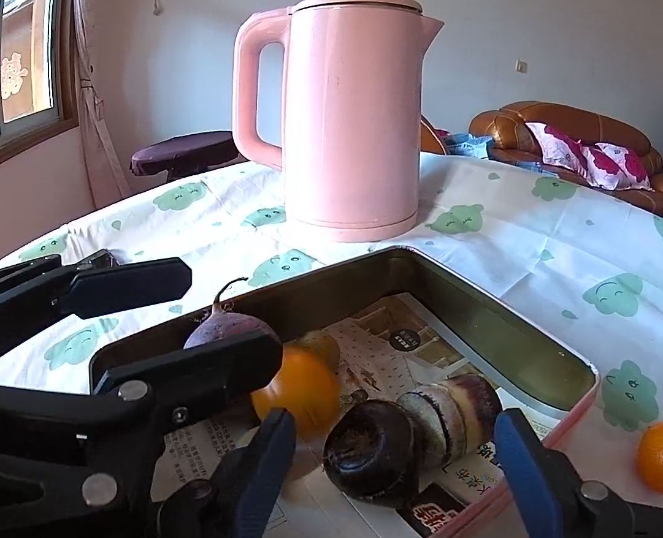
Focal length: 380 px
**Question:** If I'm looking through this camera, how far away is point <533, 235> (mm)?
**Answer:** The camera is 322 millimeters from point <533, 235>.

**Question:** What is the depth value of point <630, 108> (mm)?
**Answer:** The camera is 2467 millimeters from point <630, 108>.

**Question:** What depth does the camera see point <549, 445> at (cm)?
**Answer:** 10.6 centimeters or so.

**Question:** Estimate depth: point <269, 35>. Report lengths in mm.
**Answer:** Estimated at 310 millimeters.

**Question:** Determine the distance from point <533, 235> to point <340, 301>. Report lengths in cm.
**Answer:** It comes to 21.3 centimeters.

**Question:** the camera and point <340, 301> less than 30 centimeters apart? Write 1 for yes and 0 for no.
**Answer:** 1

